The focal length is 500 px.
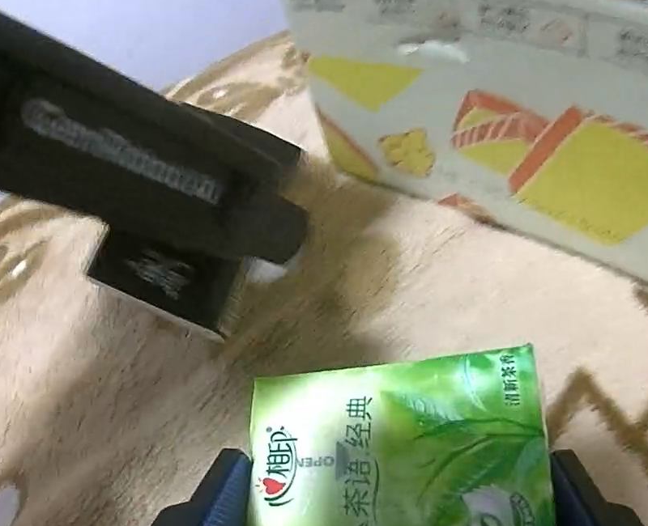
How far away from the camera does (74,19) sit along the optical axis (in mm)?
882

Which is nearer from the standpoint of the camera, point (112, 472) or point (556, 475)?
point (556, 475)

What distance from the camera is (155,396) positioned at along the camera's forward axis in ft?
0.55

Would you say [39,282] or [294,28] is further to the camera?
[39,282]

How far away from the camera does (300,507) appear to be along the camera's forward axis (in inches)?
3.96

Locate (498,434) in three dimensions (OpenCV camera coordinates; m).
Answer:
(0.036, 0.036, 0.096)

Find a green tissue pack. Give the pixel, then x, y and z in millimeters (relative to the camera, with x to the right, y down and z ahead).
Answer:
(399, 470), at (15, 44, 98)

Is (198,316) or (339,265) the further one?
(339,265)

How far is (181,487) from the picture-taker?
0.14 metres

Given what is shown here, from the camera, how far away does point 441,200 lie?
205 mm

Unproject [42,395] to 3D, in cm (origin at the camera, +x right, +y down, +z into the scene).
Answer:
(-12.3, 5.2, 18.5)

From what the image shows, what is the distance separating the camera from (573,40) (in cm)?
12.1

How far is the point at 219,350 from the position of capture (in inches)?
6.88

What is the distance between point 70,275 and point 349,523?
0.20m

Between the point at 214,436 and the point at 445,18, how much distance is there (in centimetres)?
15.3

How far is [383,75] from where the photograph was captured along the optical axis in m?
0.18

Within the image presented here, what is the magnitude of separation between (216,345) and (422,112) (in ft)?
0.38

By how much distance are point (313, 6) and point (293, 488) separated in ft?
0.55
